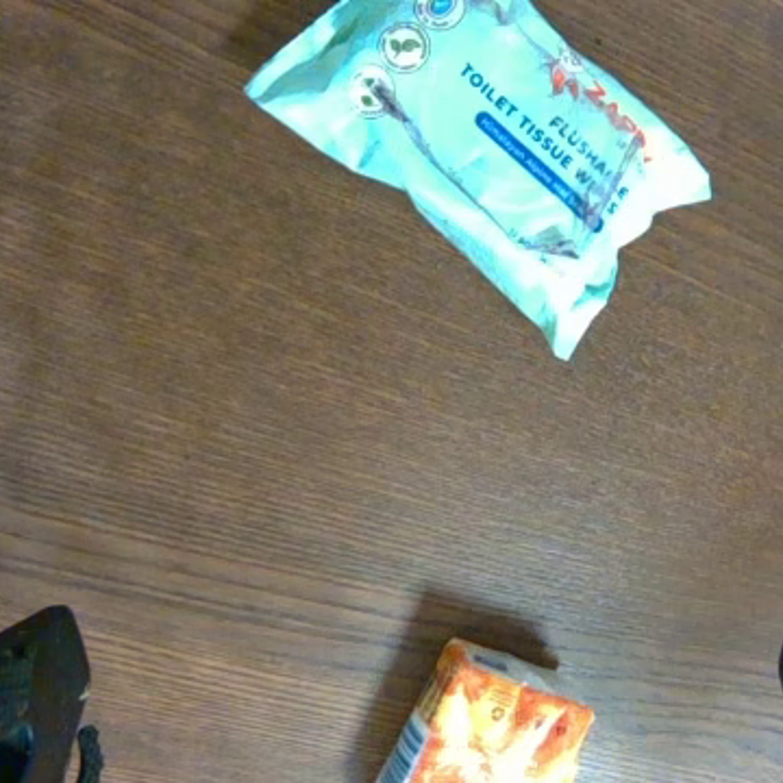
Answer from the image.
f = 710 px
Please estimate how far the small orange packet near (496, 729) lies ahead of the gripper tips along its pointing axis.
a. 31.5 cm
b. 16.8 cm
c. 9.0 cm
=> c
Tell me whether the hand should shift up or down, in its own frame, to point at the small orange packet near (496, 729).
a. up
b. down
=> b
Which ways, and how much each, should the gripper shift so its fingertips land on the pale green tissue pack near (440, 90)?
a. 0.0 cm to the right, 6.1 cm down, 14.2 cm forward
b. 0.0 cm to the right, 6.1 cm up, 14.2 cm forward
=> b
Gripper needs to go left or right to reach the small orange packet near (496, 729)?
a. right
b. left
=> a
